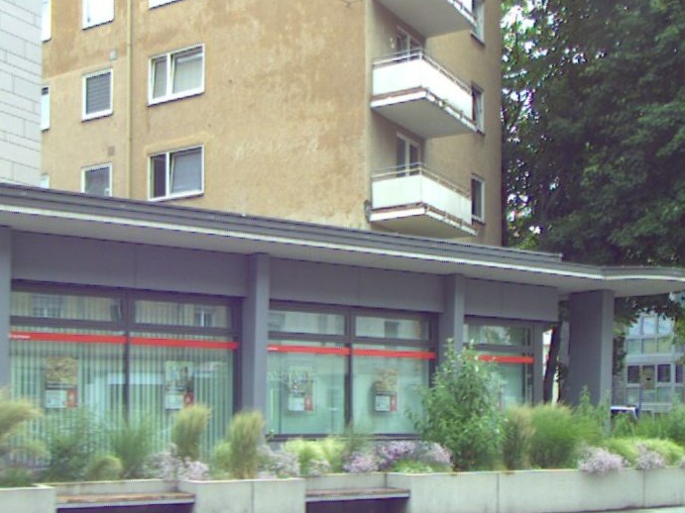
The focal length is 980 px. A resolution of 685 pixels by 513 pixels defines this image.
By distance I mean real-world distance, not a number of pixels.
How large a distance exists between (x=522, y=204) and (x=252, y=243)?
24211 millimetres

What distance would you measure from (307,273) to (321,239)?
3.91ft

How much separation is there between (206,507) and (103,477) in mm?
1430

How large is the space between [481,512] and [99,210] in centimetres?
750

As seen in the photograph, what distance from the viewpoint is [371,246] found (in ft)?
63.3

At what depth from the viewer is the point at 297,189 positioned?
83.9 feet

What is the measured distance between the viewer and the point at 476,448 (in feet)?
57.1

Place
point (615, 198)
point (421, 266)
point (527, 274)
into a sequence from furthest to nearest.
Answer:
point (615, 198)
point (527, 274)
point (421, 266)

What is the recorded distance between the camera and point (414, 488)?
15.0 meters

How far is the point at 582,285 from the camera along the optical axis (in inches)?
981

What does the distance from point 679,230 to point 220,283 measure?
15.7 meters

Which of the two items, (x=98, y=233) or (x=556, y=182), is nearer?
(x=98, y=233)

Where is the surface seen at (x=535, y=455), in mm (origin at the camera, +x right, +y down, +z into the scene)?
(3418, 3461, 18139)

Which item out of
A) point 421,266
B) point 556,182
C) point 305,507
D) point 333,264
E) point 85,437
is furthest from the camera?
point 556,182

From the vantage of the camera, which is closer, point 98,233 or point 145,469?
point 145,469

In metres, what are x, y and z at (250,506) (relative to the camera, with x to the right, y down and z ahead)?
(-1.24, 3.25, 13.01)

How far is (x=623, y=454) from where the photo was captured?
60.6ft

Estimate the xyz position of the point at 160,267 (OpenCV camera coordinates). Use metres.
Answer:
(-3.25, 0.17, 17.28)

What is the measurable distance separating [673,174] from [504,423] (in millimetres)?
14388

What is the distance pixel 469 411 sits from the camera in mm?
16568

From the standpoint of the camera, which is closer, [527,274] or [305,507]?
[305,507]

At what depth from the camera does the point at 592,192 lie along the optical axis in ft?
101

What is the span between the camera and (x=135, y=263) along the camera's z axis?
17.0 m
